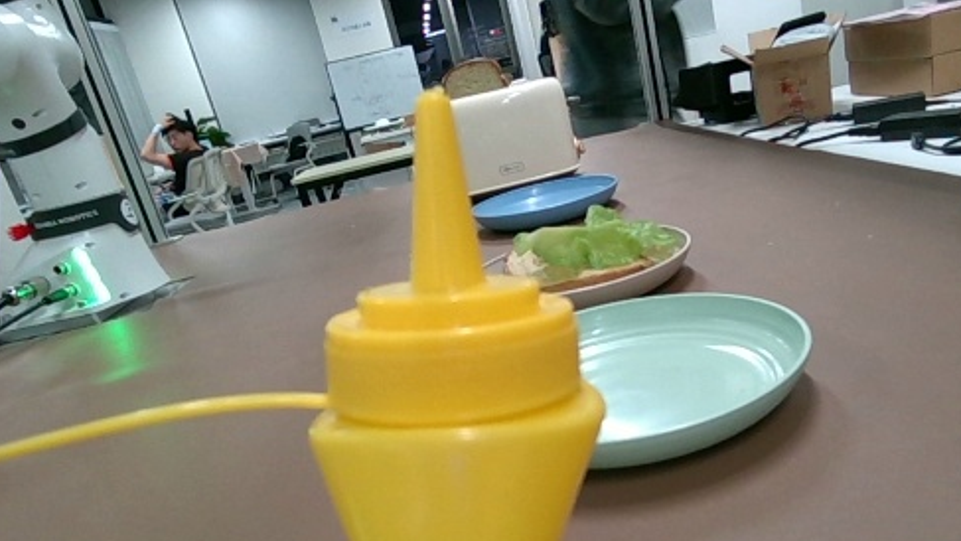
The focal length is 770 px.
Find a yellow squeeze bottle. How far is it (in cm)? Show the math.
Location: (454, 435)
Edge pixels: (318, 418), (574, 493)
Size in pixels = √((574 − 318)² + (493 − 418)²) = 267 px
True size ≈ 3.8 cm
Depth = focal length × true size / size in pixels = 770 × 3.8 / 267 = 11.0 cm
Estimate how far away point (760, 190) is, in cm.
88.4
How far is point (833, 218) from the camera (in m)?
0.709
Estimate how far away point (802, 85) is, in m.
1.371
